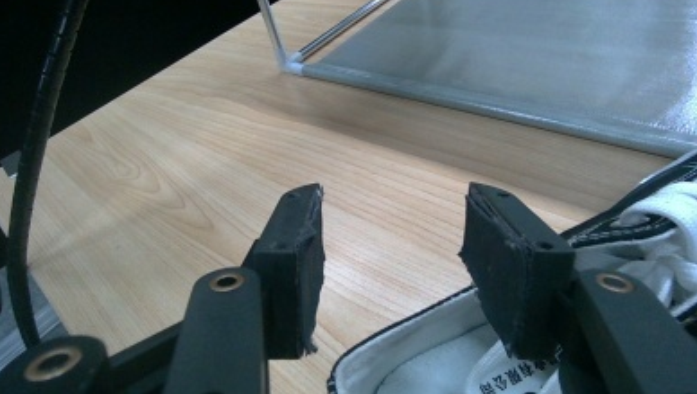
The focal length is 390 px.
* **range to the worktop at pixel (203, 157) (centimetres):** 33.7
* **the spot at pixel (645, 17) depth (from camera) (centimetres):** 31.7
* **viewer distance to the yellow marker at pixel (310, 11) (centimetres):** not in the image
